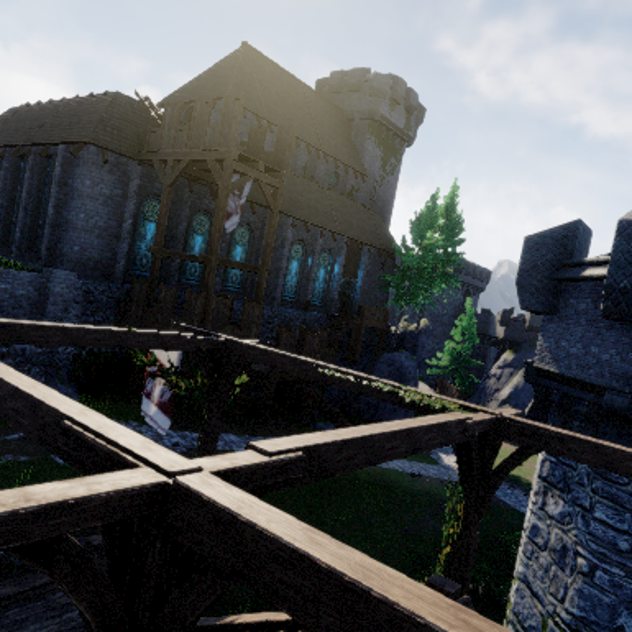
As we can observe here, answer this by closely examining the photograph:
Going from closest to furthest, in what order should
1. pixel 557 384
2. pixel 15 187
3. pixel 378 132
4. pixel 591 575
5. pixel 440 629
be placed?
pixel 440 629 → pixel 591 575 → pixel 557 384 → pixel 15 187 → pixel 378 132

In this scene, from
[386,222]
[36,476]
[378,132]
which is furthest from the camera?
[386,222]

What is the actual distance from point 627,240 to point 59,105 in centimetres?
2963

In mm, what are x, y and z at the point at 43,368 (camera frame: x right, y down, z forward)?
(-11169, 2176, 22525)

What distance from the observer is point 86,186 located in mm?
24394

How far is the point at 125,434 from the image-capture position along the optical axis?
3.86m

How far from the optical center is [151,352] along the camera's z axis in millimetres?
10336

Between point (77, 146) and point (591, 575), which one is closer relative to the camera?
point (591, 575)

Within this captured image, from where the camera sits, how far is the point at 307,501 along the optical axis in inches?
795

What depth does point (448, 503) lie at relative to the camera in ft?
27.5

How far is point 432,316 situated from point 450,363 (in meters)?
16.2

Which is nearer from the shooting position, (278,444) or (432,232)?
(278,444)

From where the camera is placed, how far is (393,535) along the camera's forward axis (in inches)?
814

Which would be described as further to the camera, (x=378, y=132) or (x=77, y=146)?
(x=378, y=132)

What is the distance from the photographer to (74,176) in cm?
2510

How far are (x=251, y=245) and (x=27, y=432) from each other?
2841cm

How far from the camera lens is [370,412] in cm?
3987

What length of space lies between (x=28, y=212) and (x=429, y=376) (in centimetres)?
5250

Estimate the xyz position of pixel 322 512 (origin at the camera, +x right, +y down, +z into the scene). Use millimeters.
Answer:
(312, 7555, 20058)

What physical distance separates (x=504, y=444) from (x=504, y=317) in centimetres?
1714

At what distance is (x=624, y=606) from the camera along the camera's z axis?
9.44 metres

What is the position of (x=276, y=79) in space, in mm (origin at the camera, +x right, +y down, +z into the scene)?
(-2700, -17043, 38456)

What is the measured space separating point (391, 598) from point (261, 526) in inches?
31.3
